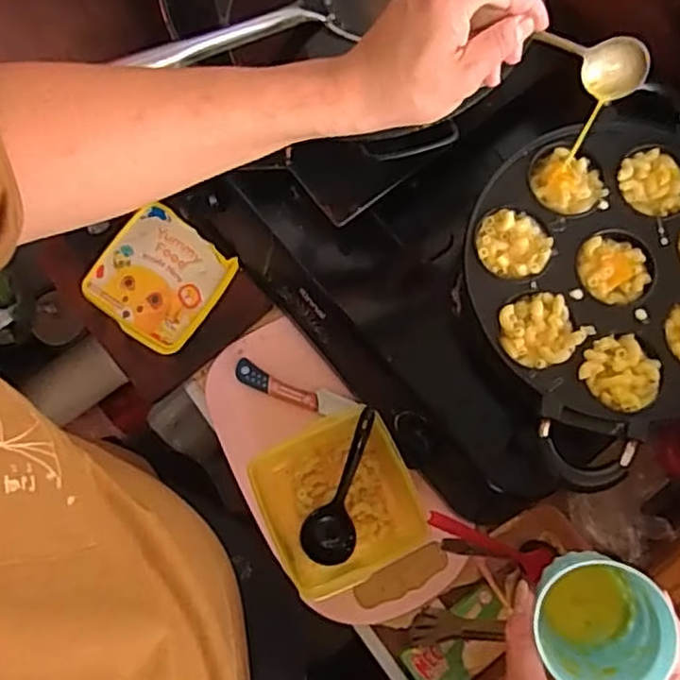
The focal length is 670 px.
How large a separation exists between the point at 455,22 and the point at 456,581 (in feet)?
1.757

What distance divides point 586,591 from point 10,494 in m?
0.363

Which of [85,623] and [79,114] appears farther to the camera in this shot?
[79,114]

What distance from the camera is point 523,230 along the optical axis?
60.4cm

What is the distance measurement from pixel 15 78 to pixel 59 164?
5.3 centimetres

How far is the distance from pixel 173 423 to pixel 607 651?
90.5 centimetres

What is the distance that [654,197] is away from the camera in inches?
24.20

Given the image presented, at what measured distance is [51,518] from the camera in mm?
290

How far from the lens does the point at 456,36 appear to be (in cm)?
39.7

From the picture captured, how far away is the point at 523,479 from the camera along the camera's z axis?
2.149 feet

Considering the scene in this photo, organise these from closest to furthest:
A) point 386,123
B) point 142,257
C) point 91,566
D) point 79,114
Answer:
point 91,566 < point 79,114 < point 386,123 < point 142,257

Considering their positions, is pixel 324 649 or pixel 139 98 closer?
pixel 139 98

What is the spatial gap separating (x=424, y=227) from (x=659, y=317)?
29.9 centimetres

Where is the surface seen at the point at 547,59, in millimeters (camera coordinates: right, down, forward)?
(198, -268, 639)

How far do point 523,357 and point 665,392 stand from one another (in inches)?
4.85

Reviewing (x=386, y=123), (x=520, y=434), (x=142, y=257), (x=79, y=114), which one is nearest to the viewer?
(x=79, y=114)

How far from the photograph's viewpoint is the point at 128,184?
41.2cm

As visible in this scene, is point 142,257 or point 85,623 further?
point 142,257

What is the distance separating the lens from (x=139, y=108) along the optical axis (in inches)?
15.50

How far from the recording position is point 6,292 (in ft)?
2.738

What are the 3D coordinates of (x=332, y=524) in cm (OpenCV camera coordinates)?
(-0.7, 19.2, 69.4)

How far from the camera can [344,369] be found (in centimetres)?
71.5

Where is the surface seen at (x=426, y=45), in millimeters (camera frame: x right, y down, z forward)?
(51, -172, 391)
